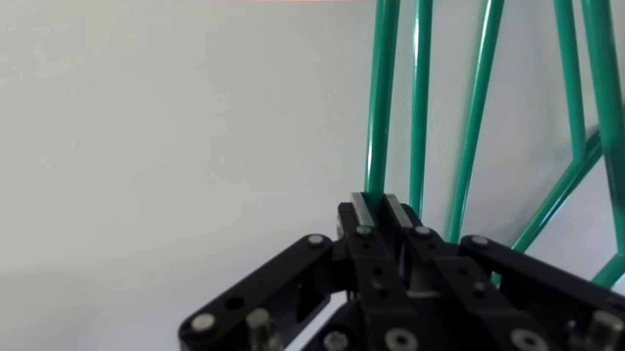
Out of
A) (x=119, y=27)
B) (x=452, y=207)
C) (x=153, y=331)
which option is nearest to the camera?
(x=119, y=27)

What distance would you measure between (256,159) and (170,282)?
132mm

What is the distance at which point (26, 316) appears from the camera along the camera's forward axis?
269 millimetres

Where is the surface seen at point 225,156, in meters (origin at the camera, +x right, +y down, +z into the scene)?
(-0.053, -0.012, 0.216)

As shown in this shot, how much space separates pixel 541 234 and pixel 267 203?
0.236 meters

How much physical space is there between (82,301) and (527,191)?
0.362 meters

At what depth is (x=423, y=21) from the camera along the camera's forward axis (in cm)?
18.3

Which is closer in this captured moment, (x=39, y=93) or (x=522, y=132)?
(x=39, y=93)

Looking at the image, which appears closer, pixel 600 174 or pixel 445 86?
pixel 445 86

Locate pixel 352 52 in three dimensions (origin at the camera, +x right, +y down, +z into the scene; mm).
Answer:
(26, -70, 191)

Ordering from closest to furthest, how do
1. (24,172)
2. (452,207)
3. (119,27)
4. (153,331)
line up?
(119,27) → (24,172) → (452,207) → (153,331)

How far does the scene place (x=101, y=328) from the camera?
0.939 feet

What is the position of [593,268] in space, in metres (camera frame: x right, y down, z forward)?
(0.272, 0.089, 0.318)

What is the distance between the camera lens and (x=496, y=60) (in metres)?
0.202

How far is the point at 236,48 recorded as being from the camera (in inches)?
7.20

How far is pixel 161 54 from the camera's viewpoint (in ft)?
0.593

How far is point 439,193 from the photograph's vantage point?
0.823 feet

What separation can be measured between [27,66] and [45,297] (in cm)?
18.5

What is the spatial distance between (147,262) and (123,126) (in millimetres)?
111

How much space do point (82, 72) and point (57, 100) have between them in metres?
0.023

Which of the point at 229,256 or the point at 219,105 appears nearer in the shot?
the point at 219,105

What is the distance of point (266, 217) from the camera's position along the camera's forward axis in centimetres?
24.5

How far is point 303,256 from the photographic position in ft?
0.364
